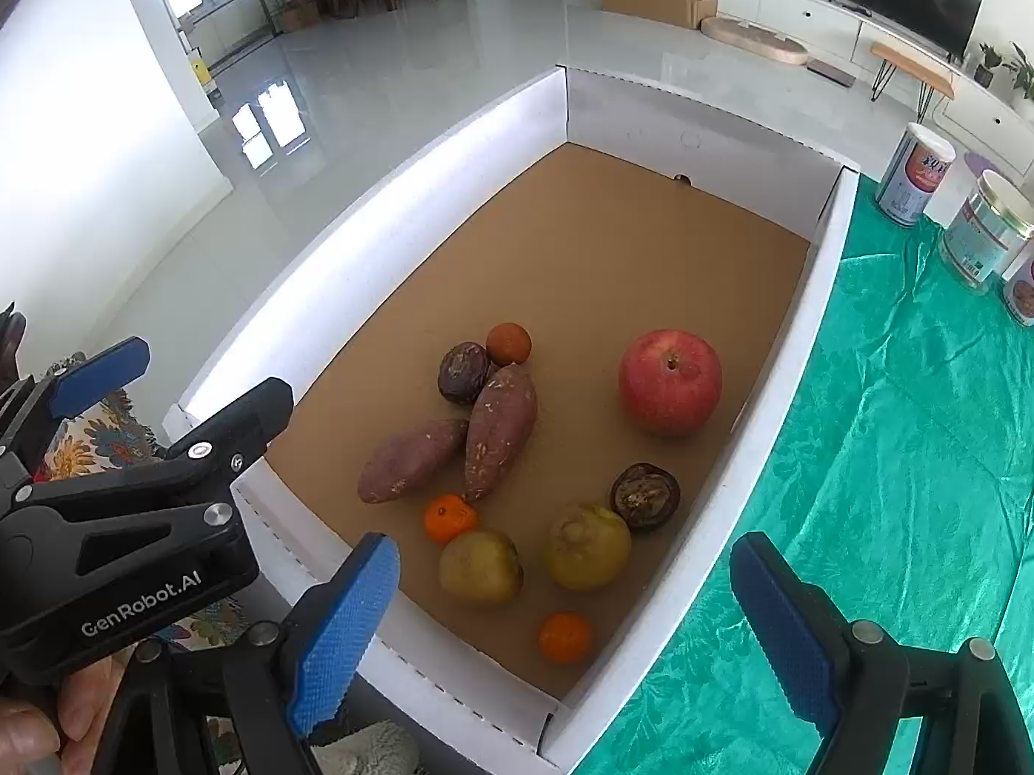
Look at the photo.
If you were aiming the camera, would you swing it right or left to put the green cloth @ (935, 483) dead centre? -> Right.
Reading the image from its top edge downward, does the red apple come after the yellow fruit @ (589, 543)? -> No.
